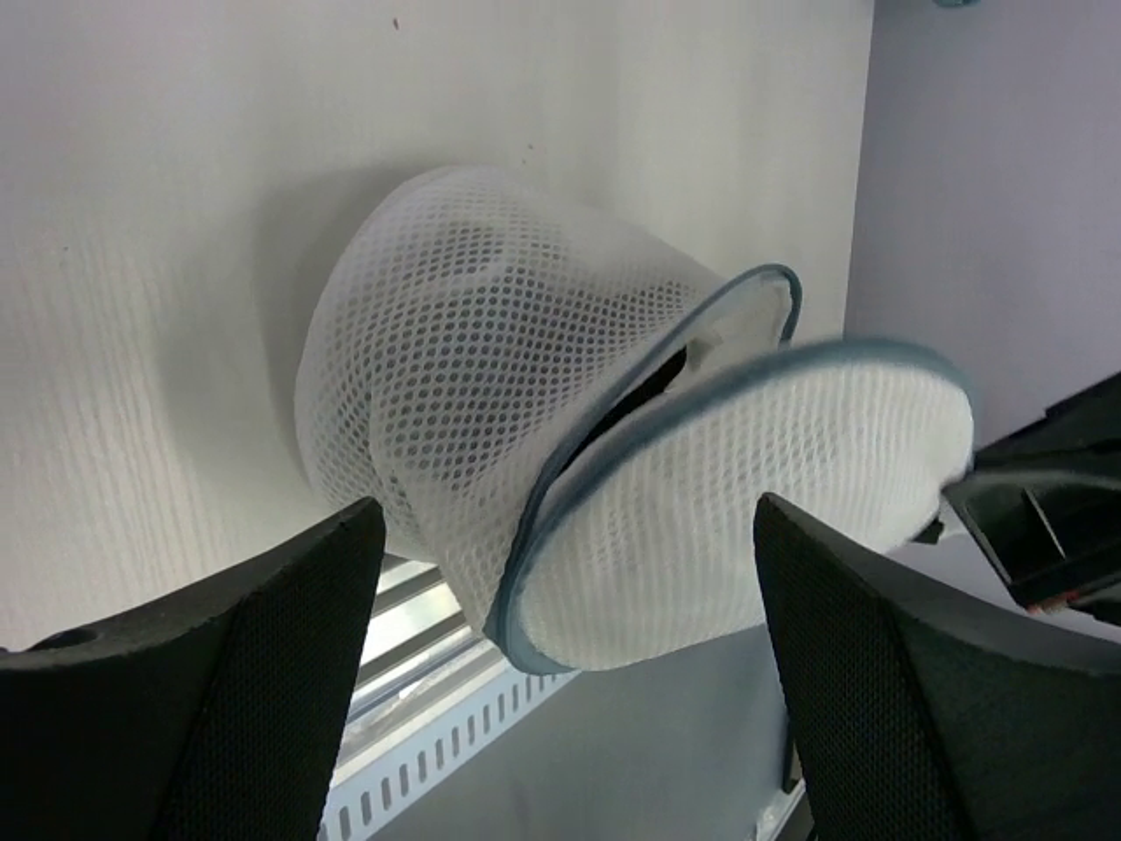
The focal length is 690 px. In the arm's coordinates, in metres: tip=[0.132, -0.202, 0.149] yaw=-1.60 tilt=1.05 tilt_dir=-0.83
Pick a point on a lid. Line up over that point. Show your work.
Lid: pixel (564, 526)
Spot straight below the gripper: (240, 417)
Offset right in the picture: about 0.021 m
Offset up in the picture: about -0.015 m
Picture right, in the arm's axes = (cos(yaw), sin(yaw)) = (cos(-1.60), sin(-1.60)) = (-0.029, -1.000)
Picture up, in the arm's axes = (-sin(yaw), cos(yaw)) = (1.000, -0.029)
Move = offset right * picture right + offset up * picture up = 0.021 * (-0.029, -1.000) + (-0.015) * (1.000, -0.029) = (-0.016, -0.021) m
Goal = tip + move = (0.132, -0.202) + (-0.016, -0.021) = (0.116, -0.223) m
Distance to move = sqrt((-0.016)^2 + (-0.021)^2) = 0.026 m
Lined up before moving (within 0.02 m)? 0.026 >= 0.02, so no
